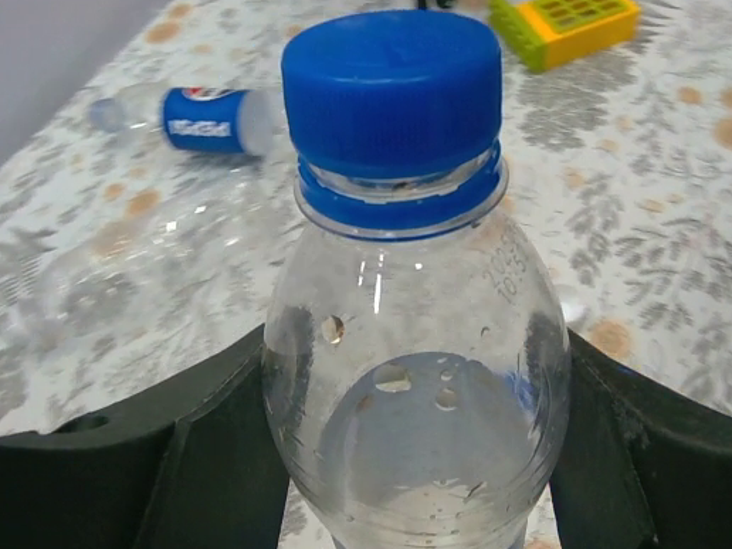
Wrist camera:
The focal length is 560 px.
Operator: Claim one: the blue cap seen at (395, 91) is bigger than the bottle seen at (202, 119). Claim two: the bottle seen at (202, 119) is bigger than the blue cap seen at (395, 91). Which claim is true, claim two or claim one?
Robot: claim two
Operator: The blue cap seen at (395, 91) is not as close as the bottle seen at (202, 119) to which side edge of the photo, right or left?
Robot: left
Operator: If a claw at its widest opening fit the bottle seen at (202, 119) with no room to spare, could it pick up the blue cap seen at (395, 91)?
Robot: yes
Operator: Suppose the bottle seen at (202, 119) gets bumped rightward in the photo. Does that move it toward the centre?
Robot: yes
